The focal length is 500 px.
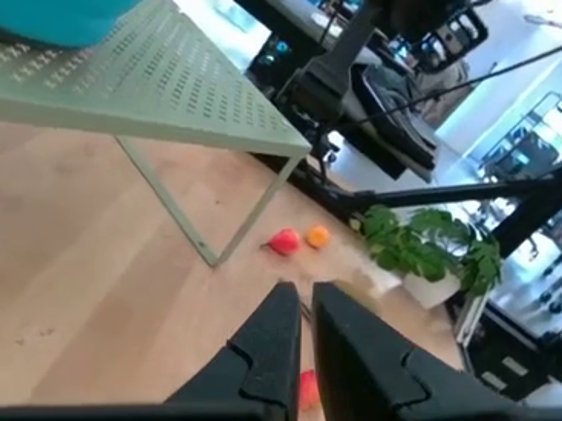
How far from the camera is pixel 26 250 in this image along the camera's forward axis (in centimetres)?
34.5

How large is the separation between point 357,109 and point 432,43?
72.5 cm

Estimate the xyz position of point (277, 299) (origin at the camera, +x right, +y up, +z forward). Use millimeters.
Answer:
(-1, -17, 96)

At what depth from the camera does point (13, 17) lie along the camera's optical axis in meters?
0.21

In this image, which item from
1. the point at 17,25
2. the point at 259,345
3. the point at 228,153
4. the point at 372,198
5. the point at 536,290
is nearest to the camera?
the point at 259,345

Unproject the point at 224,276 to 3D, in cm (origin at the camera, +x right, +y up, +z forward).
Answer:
(-5.5, -6.3, 47.5)

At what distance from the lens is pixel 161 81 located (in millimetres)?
316

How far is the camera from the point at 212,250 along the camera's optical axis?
1.623ft

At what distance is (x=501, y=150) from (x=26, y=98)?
560.2 centimetres

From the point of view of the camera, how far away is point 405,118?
1.24m

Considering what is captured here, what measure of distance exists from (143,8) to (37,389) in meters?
0.31

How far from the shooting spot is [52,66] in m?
0.24

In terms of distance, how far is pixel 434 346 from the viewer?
64.9cm

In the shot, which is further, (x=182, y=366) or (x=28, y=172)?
(x=28, y=172)

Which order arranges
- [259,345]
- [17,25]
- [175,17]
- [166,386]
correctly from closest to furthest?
[259,345] → [17,25] → [166,386] → [175,17]

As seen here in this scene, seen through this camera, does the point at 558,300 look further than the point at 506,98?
No

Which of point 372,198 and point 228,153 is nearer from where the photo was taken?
point 228,153

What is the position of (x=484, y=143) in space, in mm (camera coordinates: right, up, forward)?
(2128, 706, 5295)

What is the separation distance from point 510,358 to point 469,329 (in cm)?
16.8

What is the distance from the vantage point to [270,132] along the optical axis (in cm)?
38.0

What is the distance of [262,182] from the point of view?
69.7cm

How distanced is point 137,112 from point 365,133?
3.033ft

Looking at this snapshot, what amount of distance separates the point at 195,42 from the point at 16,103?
0.855 feet
